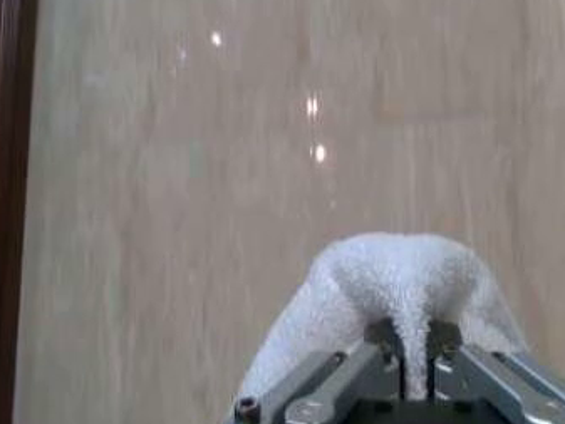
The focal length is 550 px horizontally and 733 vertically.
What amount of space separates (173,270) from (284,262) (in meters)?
0.089

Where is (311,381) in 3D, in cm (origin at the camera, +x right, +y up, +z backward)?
(0.8, -3.4, -15.1)

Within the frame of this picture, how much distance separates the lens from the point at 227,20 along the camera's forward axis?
1.583 feet

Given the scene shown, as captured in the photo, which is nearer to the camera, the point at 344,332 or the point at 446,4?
the point at 344,332

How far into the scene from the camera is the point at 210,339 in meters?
0.448

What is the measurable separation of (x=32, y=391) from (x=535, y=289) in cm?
39.5

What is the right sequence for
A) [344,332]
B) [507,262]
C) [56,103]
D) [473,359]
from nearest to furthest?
[473,359], [344,332], [507,262], [56,103]

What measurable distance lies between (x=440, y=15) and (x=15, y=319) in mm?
389

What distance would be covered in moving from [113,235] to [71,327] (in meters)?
0.061

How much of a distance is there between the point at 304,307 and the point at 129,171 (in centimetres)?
30.3

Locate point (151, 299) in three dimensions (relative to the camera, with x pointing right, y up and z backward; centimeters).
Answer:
(-10.1, -5.0, -46.1)

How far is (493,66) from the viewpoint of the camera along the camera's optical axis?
43.3 cm

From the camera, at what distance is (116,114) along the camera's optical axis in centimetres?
49.0

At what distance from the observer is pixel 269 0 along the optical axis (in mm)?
478

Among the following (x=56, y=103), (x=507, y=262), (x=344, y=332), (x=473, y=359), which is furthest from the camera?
(x=56, y=103)

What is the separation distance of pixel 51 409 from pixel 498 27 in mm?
425

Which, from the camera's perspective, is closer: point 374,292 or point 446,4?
point 374,292

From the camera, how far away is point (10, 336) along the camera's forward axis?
472mm

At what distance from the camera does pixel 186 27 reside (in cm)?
48.8

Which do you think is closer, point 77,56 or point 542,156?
point 542,156

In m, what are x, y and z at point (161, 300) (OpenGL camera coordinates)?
(-0.093, -0.051, -0.460)

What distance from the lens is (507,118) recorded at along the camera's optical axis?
1.395 feet

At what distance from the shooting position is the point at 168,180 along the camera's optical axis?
473 millimetres
